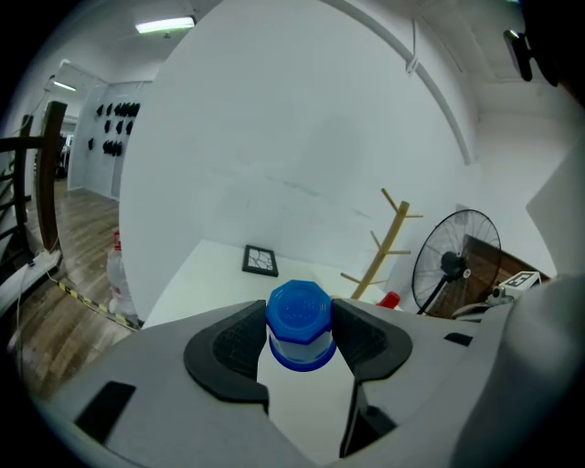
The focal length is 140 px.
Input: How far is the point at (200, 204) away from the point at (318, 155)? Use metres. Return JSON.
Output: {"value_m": 0.459}
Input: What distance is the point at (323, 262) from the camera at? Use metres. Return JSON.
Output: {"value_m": 0.648}
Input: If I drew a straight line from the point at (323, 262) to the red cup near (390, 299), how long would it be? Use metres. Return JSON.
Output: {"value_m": 0.330}
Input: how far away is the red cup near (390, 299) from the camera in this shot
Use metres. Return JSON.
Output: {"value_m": 0.409}
